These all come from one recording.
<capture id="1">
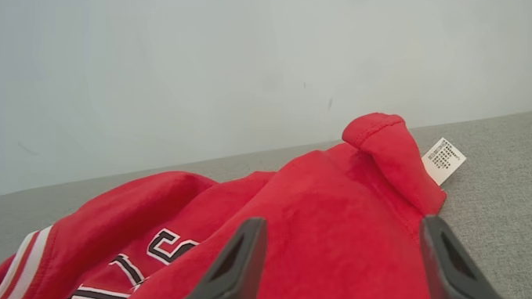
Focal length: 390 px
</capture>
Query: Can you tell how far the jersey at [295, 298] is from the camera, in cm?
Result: approx. 19.7 cm
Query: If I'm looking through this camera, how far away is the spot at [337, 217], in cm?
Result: approx. 22.5 cm
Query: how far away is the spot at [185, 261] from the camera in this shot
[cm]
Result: approx. 20.7 cm
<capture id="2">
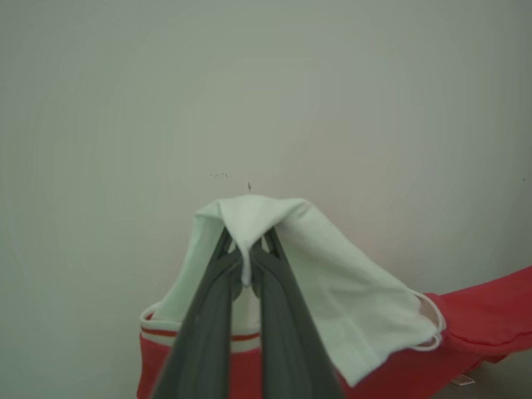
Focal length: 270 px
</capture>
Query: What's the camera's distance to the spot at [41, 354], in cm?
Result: approx. 23.9 cm
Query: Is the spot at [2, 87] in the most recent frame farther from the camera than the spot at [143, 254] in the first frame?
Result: no
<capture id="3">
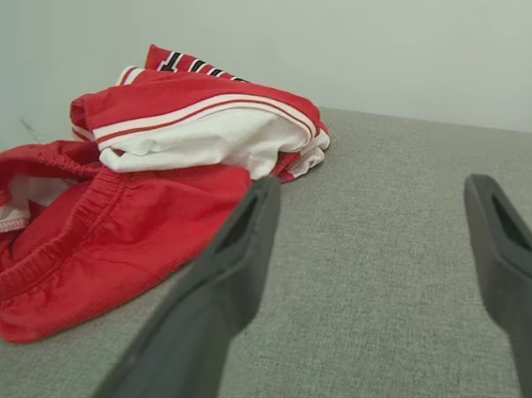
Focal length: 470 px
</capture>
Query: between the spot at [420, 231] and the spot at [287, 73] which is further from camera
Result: the spot at [287, 73]
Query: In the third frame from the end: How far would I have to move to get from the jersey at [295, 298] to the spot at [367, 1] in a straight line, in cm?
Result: approx. 44.4 cm
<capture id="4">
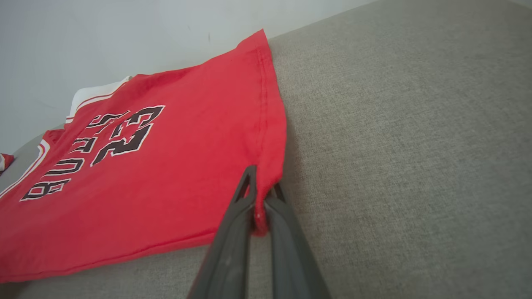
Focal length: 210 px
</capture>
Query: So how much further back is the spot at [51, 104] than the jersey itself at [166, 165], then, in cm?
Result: approx. 40.5 cm
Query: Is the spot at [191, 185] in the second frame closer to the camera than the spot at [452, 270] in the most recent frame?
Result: no
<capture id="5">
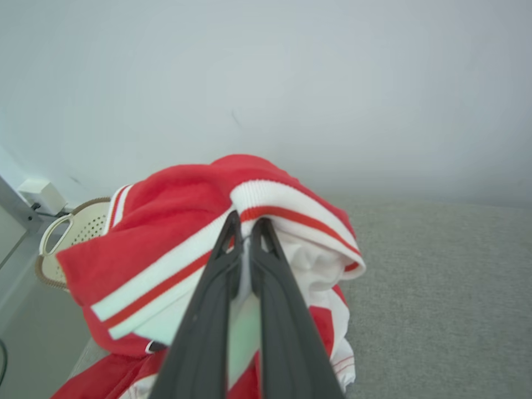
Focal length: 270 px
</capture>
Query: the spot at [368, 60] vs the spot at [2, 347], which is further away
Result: the spot at [2, 347]
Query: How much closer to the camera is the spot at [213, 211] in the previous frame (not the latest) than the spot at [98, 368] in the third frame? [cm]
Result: 9.1 cm
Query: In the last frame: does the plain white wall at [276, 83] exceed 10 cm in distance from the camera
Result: yes
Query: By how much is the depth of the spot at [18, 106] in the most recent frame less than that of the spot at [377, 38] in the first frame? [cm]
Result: 16.3 cm
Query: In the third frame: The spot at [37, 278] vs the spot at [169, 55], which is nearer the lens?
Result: the spot at [37, 278]
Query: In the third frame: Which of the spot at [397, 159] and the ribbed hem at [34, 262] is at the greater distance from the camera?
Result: the spot at [397, 159]
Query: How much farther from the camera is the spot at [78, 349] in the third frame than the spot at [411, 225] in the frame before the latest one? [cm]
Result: 14.2 cm
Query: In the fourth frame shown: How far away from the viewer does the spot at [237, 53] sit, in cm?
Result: approx. 29.5 cm
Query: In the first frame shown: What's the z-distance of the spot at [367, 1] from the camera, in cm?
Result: approx. 52.6 cm
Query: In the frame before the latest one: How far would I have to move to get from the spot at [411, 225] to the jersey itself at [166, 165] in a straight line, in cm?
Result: approx. 19.2 cm
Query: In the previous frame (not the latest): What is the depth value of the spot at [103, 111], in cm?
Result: approx. 30.7 cm
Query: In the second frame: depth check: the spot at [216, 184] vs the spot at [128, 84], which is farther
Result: the spot at [216, 184]
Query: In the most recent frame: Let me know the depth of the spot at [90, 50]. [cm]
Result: approx. 31.8 cm
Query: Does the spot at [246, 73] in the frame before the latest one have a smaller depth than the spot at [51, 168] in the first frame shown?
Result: yes
